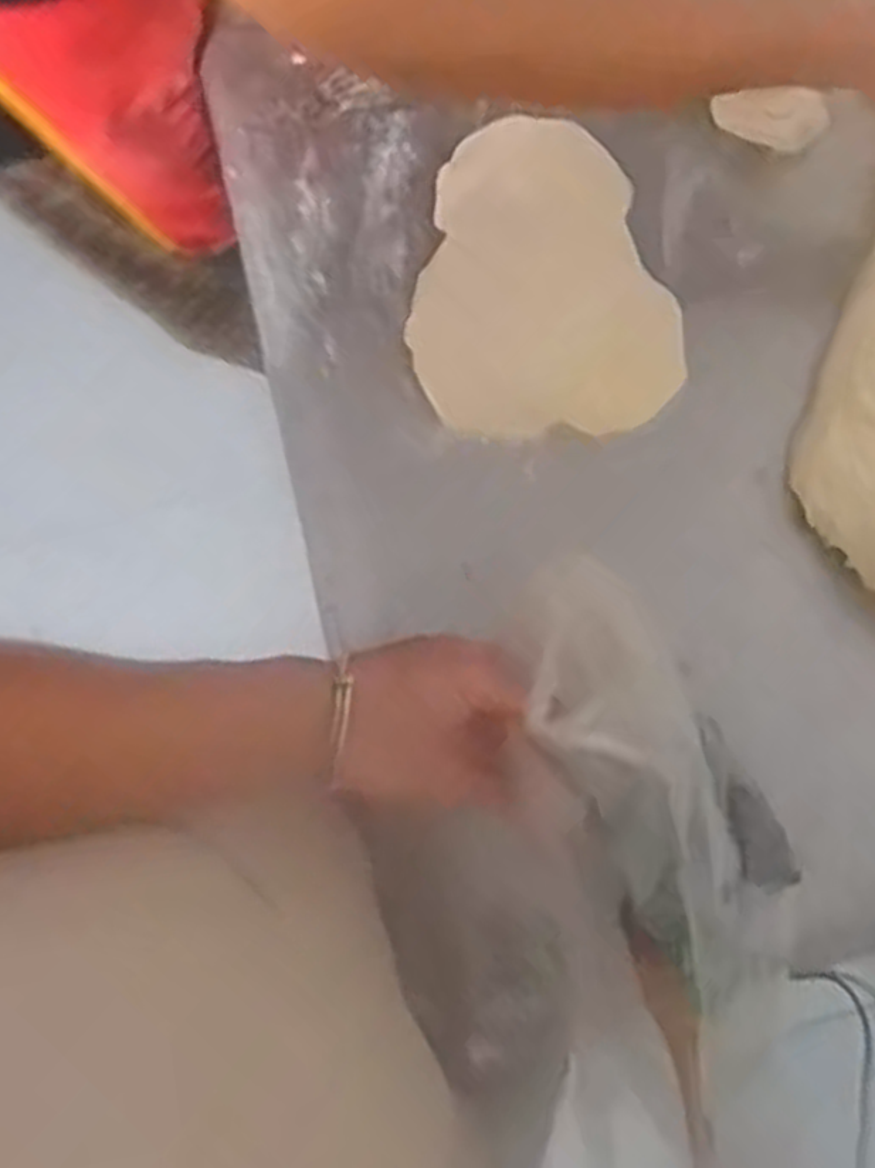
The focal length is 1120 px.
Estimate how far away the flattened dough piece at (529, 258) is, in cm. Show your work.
Opposite edges: (534, 116), (534, 440)
True size: about 20.1 cm
Apparent size = 440 - 116 = 324 px
Depth = focal length * true size / apparent size = 1120 * 20.1 / 324 = 69.5 cm
